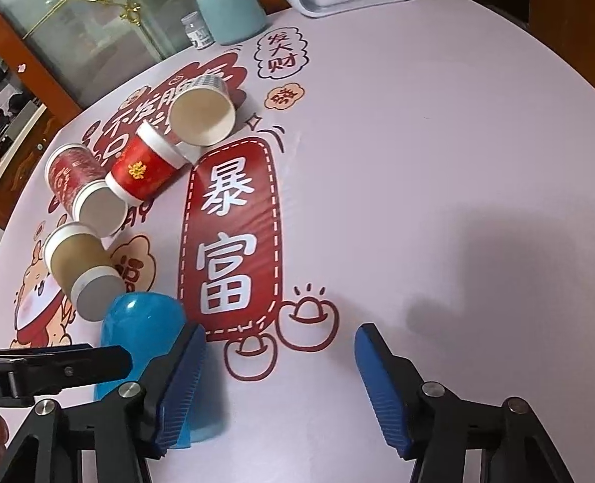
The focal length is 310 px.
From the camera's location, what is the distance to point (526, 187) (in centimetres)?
19.2

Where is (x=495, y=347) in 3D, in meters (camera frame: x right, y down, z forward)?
(0.122, 0.062, 0.150)

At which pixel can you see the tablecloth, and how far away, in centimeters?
[440, 161], 22.8 centimeters

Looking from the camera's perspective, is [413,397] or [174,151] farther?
[174,151]

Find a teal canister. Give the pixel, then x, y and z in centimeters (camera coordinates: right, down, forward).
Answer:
(233, 9), at (-11.0, -43.1, 43.7)

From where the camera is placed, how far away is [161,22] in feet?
1.87

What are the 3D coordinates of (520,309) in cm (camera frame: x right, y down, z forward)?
(14.5, 4.1, 15.5)

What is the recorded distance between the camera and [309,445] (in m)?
0.15

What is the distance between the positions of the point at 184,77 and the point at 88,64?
0.43 m

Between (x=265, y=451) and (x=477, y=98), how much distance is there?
1.188ft

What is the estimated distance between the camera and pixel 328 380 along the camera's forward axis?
0.17 m

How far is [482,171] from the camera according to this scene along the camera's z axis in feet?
0.69

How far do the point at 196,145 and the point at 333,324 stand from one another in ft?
0.83

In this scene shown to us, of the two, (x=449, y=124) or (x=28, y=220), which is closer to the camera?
(x=449, y=124)

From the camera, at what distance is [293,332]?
194 mm

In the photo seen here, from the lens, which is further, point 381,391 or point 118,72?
point 118,72

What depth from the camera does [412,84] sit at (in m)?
0.29

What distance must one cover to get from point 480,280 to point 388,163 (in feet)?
0.40

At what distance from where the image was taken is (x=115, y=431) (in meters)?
0.05
